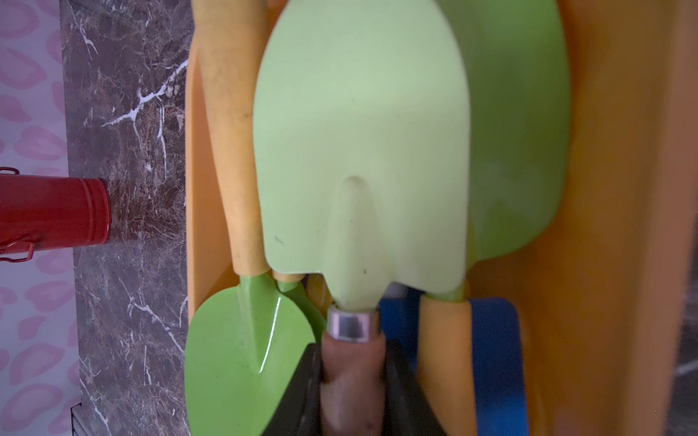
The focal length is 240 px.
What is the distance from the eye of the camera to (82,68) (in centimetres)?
36.6

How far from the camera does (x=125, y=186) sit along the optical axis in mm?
314

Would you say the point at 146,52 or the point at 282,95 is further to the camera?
the point at 146,52

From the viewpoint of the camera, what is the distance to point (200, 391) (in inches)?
4.90

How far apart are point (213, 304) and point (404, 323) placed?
3.65 inches

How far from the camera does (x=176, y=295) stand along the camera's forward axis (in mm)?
268

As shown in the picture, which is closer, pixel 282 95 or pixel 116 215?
pixel 282 95

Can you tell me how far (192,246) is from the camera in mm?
124

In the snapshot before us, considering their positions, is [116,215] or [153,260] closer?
[153,260]

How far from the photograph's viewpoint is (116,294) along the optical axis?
0.349 metres

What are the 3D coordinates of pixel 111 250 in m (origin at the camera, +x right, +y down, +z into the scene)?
(-0.337, 0.043, 0.351)

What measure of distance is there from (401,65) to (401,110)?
1.1 cm

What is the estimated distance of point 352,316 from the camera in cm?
7.5

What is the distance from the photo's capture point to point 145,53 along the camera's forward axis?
27.0 cm

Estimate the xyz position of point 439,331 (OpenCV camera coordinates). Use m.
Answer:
(0.030, 0.034, 0.078)

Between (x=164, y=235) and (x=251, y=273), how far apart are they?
231 mm

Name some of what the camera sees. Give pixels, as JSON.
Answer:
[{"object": "shallow yellow-orange plastic storage box", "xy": [612, 189]}]

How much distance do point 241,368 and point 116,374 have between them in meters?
0.413
